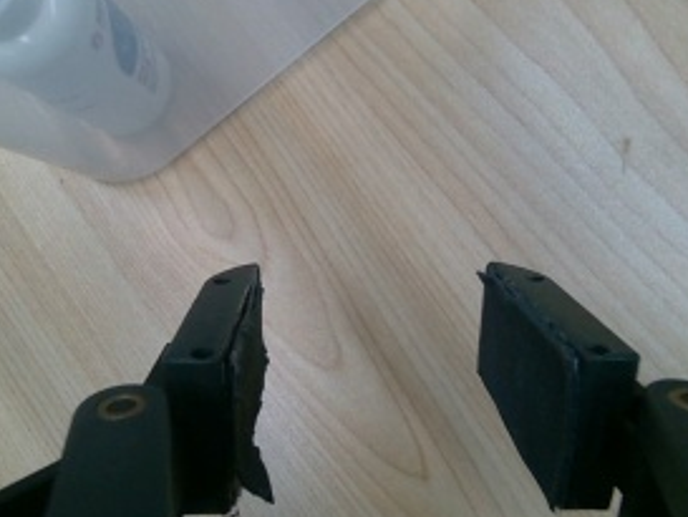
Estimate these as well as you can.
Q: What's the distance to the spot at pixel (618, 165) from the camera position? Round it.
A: About 16 centimeters.
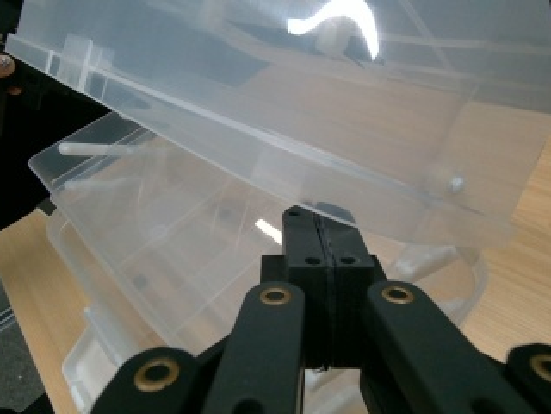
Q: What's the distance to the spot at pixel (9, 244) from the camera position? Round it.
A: About 50 centimeters.
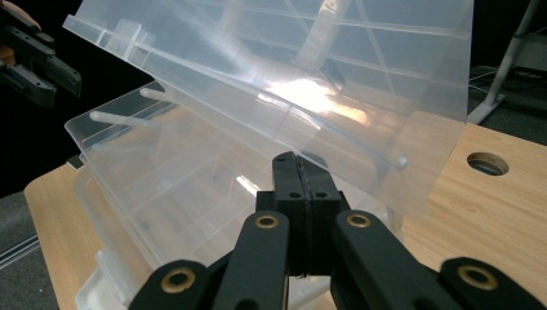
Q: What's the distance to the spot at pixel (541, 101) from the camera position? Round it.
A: About 152 centimeters.
